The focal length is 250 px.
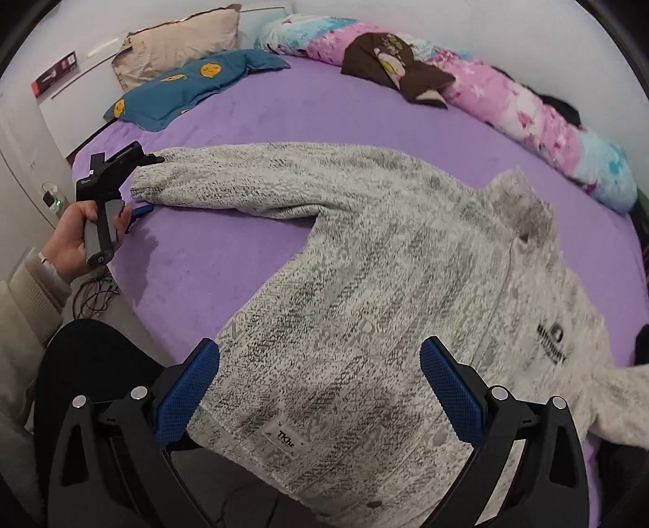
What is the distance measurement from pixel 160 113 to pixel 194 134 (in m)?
0.236

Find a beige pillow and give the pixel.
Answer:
(179, 41)

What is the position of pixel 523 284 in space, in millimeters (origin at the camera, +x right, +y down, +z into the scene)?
(299, 19, 278)

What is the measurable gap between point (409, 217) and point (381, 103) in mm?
511

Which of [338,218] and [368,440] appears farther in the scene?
[338,218]

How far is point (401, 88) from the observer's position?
0.639 metres

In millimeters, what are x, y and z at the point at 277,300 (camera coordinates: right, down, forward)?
(-49, 32, 282)

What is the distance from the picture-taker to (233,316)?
0.277 metres

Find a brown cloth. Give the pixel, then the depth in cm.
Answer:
[398,69], 62.8 cm

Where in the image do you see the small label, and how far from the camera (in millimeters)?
(284,441), 232 millimeters

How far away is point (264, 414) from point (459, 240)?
1.124 feet

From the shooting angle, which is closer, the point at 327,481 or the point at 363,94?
the point at 327,481

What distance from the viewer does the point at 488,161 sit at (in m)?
0.489

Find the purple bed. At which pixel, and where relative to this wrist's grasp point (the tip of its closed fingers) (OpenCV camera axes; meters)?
(227, 260), offset (-0.130, -0.053, 0.202)

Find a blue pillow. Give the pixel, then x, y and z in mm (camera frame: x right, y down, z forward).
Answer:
[183,89], at (-465, -617, 581)

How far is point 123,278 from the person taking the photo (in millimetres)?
336

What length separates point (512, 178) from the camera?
324 millimetres

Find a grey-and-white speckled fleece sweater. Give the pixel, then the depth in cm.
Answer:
[398, 260], 31.1 cm

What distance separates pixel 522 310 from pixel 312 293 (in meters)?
0.289

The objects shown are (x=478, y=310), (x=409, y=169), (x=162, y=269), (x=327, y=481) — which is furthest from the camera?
(x=409, y=169)

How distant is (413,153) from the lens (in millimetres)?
478

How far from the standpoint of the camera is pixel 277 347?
267 mm

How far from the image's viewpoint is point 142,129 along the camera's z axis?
0.545 m
